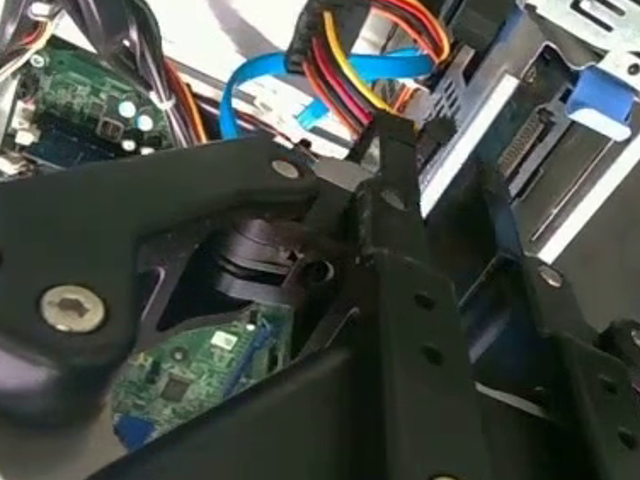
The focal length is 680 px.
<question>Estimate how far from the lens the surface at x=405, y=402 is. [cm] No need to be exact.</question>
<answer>7 centimeters</answer>
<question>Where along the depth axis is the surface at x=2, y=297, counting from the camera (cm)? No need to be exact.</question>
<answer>7 centimeters</answer>
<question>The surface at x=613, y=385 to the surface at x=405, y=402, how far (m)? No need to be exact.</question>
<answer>0.04 meters</answer>
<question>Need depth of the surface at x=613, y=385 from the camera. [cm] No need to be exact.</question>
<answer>9 centimeters</answer>
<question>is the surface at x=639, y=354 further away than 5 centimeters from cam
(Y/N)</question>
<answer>Y</answer>
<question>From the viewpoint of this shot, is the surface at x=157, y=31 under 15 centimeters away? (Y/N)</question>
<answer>N</answer>
